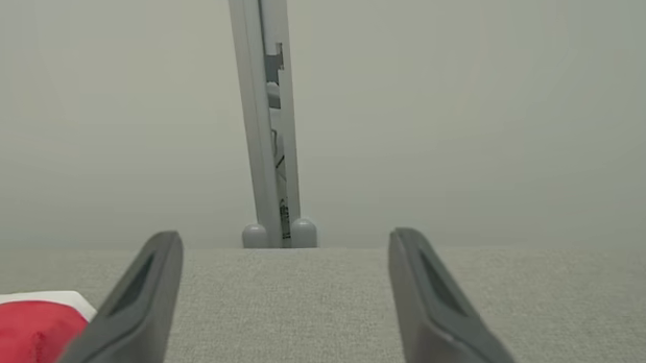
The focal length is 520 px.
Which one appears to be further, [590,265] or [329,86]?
[329,86]

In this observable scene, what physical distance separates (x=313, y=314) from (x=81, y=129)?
515 mm

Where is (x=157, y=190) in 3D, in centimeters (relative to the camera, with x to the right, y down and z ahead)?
(-24.9, 1.3, 75.1)

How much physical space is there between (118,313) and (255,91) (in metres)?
0.633

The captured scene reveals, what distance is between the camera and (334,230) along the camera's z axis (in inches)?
30.85

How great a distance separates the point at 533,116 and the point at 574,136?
0.205 ft

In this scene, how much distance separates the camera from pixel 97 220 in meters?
0.772

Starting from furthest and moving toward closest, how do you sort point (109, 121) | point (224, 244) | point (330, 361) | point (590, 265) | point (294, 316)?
1. point (224, 244)
2. point (109, 121)
3. point (590, 265)
4. point (294, 316)
5. point (330, 361)

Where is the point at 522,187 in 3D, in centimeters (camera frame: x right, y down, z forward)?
(27.4, 0.9, 74.2)

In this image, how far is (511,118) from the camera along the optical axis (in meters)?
0.702

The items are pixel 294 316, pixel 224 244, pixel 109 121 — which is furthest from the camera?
pixel 224 244

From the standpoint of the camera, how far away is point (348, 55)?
2.218ft

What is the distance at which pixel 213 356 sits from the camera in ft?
1.059

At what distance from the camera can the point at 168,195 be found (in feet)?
2.477

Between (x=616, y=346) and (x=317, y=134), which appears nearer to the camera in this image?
(x=616, y=346)

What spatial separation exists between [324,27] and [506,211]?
1.198 feet

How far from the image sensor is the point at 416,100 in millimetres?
697

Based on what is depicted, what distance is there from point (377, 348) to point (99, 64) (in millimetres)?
552

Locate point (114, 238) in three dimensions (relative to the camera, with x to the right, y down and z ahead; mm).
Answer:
(-328, 89, 779)

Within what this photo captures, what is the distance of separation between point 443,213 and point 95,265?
1.616 feet

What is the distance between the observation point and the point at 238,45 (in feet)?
2.192

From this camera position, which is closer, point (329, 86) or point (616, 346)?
point (616, 346)

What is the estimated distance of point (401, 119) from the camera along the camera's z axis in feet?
2.325
